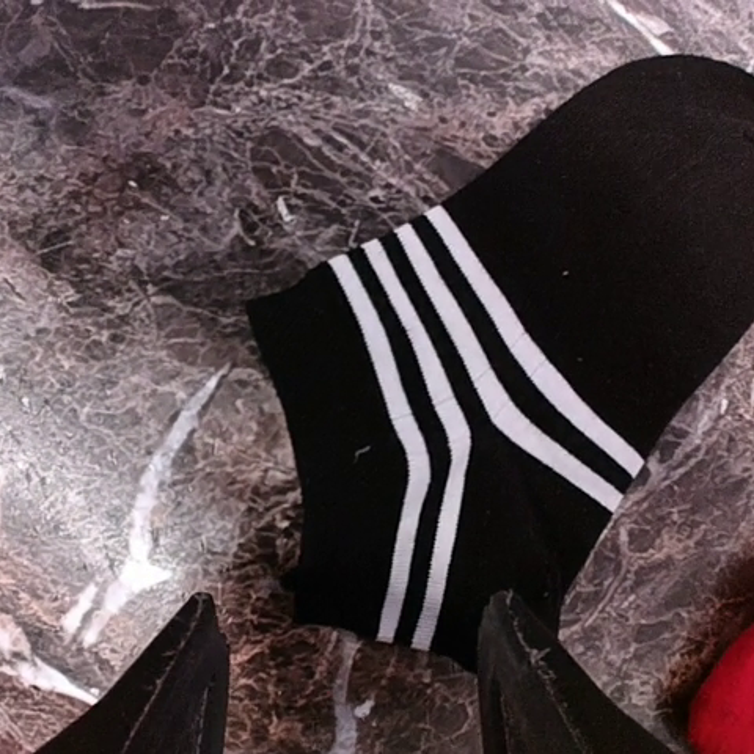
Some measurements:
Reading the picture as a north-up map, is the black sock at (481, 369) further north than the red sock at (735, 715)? yes
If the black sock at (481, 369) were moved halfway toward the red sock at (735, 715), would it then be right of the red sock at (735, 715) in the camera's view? no
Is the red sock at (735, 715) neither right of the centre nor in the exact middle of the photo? no
